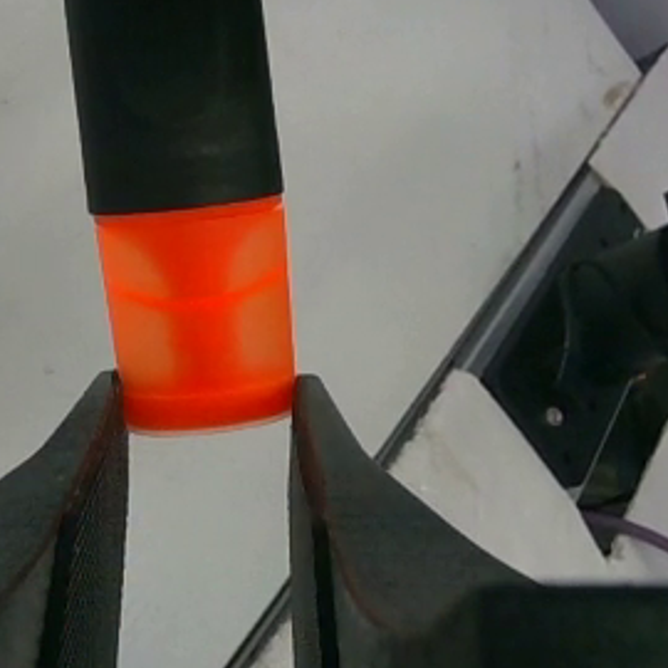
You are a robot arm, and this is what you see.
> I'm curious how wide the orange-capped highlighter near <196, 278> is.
It measures about 2.5 centimetres.
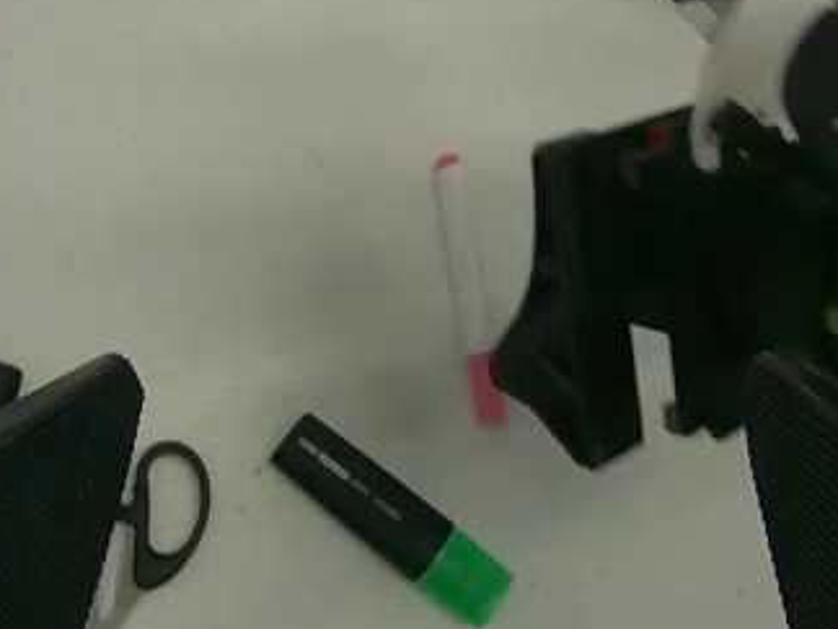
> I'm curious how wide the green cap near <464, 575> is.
It measures about 3.1 centimetres.
